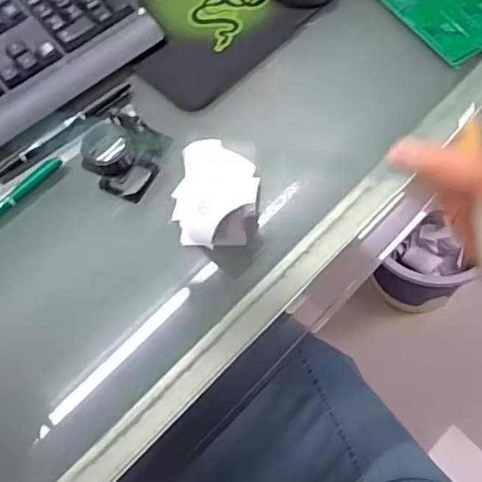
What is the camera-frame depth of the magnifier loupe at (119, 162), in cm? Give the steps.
Opposite edges: (88, 131), (144, 194)
Actual size parallel to the image plane ≈ 6.8 cm
Size in the image = sqrt((144 - 88)^2 + (194 - 131)^2) = 84 px
Focal length ≈ 540 px
Depth = focal length * actual size / size in the image = 540 * 6.8 / 84 = 43.7 cm
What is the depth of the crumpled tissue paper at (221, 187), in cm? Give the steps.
Opposite edges: (211, 138), (211, 249)
Actual size parallel to the image plane ≈ 9.1 cm
Size in the image = 249 - 138 = 111 px
Depth = focal length * actual size / size in the image = 540 * 9.1 / 111 = 44.3 cm
